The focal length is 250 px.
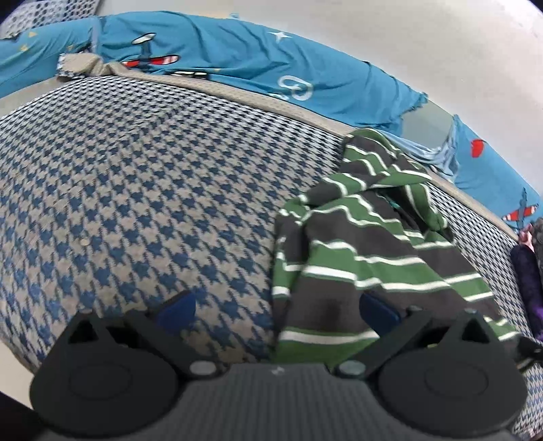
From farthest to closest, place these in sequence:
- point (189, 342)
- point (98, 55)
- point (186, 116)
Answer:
point (98, 55) > point (186, 116) > point (189, 342)

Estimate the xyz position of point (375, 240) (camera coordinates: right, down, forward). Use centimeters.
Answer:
(9.6, 0.6, 23.7)

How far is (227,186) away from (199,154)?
68 millimetres

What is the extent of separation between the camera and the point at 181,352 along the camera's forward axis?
6.4 centimetres

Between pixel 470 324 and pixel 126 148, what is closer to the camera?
pixel 470 324

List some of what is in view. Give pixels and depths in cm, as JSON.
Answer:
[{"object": "teal printed sheet", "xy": [238, 58], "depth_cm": 43.6}, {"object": "pale wall", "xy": [407, 41], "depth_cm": 41.2}, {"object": "houndstooth bed cover", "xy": [143, 190], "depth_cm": 22.3}]

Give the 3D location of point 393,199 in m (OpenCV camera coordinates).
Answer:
(0.167, -0.050, 0.336)

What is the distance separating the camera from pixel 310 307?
6.62 inches

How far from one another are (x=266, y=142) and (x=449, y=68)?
1.743 ft

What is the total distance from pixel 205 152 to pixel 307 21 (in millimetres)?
445

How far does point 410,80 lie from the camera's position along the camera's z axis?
1.548ft

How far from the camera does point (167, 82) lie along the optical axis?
0.433m

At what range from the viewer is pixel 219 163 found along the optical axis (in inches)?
11.65

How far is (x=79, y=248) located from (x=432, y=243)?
0.383m

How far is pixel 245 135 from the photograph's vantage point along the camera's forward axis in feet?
1.182

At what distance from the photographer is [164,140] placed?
29.4 cm

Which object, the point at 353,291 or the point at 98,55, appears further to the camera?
the point at 98,55

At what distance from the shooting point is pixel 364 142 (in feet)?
1.202
